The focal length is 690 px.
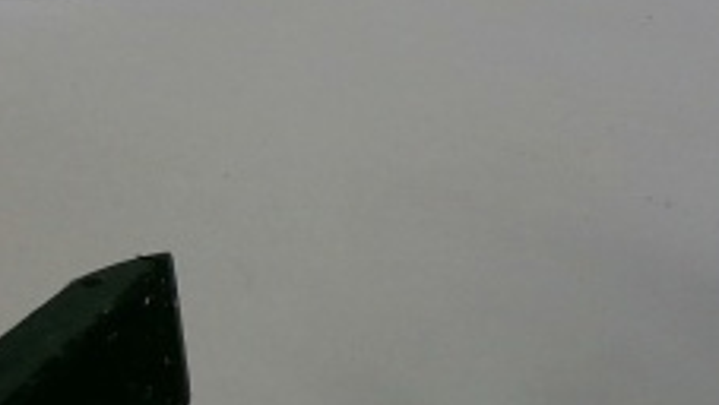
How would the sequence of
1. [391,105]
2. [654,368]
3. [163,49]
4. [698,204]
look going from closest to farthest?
[654,368], [698,204], [391,105], [163,49]

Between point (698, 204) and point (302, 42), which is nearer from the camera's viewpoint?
point (698, 204)

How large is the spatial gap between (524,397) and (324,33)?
171 mm

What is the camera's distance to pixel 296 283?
0.599 feet

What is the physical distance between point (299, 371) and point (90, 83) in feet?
0.52

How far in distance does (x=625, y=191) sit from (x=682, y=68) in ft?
0.21

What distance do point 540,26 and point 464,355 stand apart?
0.14m

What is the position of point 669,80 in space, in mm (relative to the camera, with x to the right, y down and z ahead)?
(102, -40, 219)

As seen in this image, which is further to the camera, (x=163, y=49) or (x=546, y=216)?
(x=163, y=49)

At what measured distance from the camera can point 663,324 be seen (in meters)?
0.15

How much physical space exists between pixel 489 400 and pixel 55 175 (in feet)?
0.52

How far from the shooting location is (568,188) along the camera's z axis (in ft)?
0.63

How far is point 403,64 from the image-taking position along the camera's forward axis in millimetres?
247

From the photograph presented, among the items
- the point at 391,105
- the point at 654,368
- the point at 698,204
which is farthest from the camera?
the point at 391,105

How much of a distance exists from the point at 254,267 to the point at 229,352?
2.7 centimetres

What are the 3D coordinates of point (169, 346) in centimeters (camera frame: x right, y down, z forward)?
(-2.4, 1.9, 9.0)

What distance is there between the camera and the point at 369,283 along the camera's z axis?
0.18 m

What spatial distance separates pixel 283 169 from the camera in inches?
8.51

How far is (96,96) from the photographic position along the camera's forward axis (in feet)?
0.86

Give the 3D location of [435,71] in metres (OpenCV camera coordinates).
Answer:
(0.027, -0.046, 0.242)

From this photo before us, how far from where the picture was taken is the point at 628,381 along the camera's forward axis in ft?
0.48

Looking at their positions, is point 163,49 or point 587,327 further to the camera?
point 163,49

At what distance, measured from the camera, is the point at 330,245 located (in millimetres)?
190
